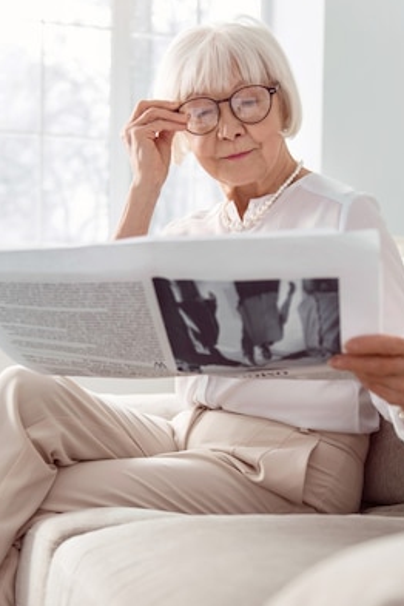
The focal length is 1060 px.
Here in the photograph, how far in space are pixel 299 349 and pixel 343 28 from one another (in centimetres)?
295

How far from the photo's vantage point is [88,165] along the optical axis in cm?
394

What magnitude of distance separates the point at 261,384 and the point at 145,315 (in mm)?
496

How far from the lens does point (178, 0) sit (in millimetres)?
4077

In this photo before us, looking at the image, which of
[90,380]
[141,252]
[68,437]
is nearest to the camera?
[141,252]

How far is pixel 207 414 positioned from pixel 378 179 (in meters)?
2.35

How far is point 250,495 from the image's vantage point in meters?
1.52

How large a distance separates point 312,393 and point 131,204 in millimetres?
499

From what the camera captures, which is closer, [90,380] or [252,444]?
[252,444]

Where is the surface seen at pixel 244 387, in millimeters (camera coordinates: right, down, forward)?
(65, 130, 1625)

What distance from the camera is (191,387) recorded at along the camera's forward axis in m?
1.74

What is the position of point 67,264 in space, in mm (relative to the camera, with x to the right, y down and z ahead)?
(-148, -42, 1174)

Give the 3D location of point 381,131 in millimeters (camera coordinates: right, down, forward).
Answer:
(647, -615, 3859)

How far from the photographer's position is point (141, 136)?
184 cm

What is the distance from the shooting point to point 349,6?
12.5 feet

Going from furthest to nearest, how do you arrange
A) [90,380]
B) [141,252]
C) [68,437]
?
[90,380], [68,437], [141,252]

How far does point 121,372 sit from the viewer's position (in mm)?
1276

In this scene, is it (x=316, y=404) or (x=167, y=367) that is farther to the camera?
(x=316, y=404)

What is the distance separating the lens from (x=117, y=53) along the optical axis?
3.95m

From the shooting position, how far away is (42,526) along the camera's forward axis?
141 cm

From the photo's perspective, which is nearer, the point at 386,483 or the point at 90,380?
the point at 386,483

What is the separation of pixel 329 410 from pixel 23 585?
1.65ft

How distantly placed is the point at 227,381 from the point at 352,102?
94.1 inches
